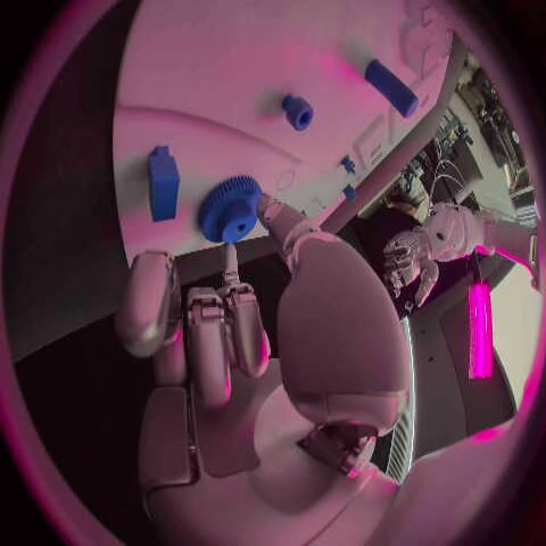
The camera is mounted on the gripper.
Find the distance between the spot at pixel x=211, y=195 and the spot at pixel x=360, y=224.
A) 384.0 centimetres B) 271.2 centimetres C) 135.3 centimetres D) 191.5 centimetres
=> B) 271.2 centimetres
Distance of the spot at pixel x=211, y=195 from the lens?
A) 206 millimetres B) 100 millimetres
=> B) 100 millimetres
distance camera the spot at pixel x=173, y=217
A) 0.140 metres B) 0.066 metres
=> B) 0.066 metres
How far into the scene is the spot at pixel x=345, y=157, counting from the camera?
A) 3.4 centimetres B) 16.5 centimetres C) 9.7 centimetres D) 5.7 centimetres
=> B) 16.5 centimetres
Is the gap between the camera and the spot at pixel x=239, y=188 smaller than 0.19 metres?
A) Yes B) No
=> A) Yes
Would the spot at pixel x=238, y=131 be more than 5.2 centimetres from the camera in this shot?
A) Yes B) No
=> A) Yes
